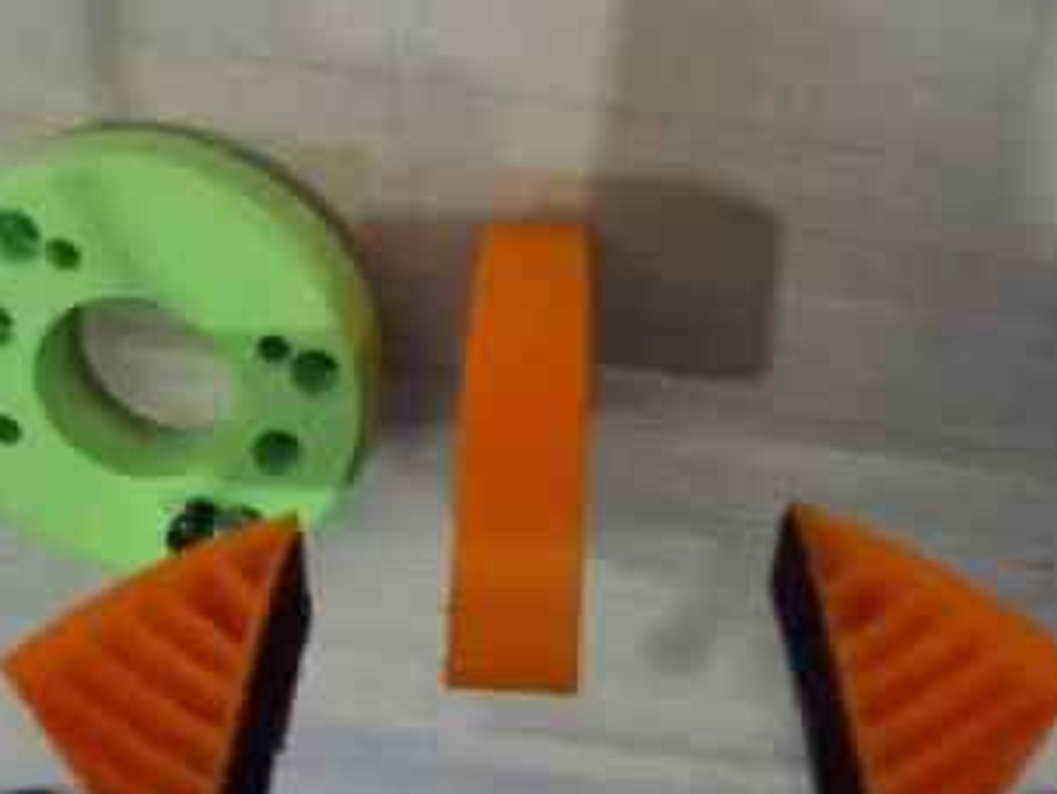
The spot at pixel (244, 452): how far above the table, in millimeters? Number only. 20
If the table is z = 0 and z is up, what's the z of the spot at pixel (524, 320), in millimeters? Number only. 41
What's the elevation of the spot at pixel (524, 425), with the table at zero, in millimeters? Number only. 63
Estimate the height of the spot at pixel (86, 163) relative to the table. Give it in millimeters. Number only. 19
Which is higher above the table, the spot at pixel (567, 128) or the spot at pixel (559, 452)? spot at pixel (559, 452)
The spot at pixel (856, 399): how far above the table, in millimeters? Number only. 0
